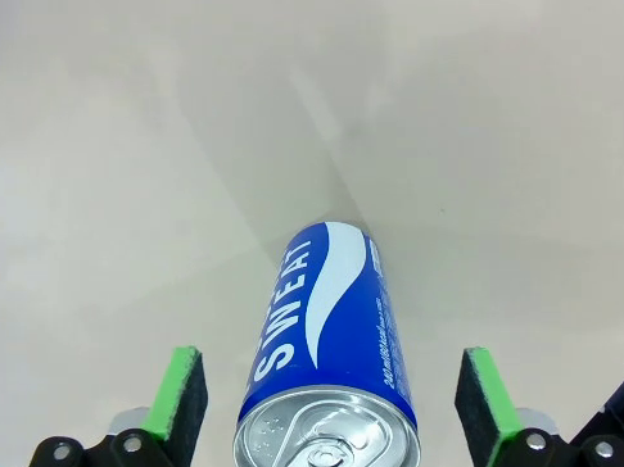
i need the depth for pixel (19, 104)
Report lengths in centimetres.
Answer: About 21.8 centimetres.
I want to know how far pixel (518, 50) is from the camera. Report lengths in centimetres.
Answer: About 20.0 centimetres.
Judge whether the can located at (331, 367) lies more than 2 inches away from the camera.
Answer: Yes.
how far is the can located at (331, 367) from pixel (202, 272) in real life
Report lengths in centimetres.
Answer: About 14.6 centimetres.
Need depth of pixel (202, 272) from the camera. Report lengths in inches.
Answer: About 9.8 inches.
